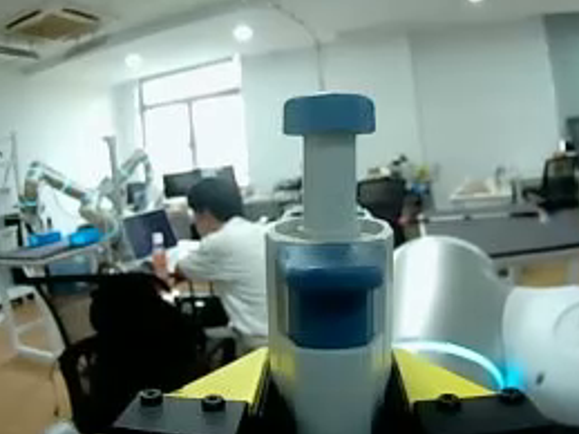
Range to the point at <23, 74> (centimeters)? 468
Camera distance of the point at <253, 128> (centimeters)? 561
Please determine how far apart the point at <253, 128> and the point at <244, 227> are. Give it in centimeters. 382
